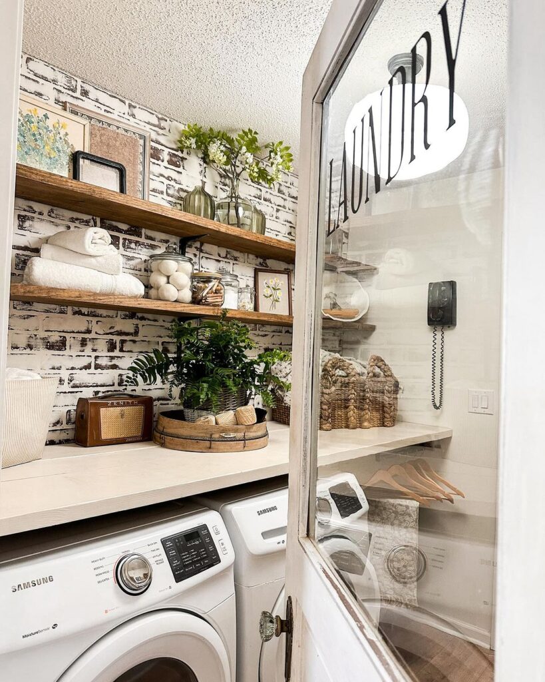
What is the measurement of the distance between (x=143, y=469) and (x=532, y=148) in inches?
57.2

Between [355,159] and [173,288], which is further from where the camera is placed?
[173,288]

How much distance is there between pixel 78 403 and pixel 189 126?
133cm

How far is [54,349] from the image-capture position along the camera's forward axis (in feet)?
6.21

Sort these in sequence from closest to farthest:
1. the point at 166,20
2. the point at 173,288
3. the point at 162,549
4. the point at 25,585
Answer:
1. the point at 25,585
2. the point at 162,549
3. the point at 166,20
4. the point at 173,288

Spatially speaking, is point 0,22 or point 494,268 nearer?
point 494,268

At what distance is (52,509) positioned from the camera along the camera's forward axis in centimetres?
115

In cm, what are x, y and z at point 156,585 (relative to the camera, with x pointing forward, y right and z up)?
(124, -29, -62)

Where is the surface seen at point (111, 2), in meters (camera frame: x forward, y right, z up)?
(1.51, -0.50, 1.04)

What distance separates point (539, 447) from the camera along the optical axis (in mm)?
296

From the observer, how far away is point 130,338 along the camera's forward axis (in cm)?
213

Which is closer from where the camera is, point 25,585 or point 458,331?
point 458,331

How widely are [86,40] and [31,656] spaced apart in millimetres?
1831

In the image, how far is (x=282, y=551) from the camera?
1.55 m

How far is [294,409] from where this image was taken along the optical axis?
922mm

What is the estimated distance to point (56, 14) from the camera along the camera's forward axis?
5.10 feet

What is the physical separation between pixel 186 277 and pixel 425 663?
176 cm

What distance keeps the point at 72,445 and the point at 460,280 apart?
1778 mm

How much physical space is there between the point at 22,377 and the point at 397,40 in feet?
4.53

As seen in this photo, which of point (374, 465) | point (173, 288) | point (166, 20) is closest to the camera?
point (374, 465)

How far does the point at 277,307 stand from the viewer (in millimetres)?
2693

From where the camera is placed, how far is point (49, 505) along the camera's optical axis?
1.17 metres

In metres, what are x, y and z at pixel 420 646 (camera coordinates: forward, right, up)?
(0.48, 0.15, -0.30)
